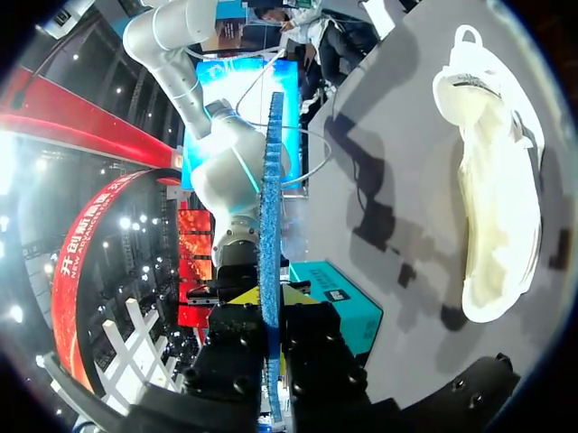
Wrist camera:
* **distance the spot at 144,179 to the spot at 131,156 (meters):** 1.23
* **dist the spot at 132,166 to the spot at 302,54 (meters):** 5.03
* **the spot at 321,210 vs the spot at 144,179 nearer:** spot at 321,210
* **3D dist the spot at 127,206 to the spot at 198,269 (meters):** 3.41
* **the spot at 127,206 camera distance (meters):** 3.94
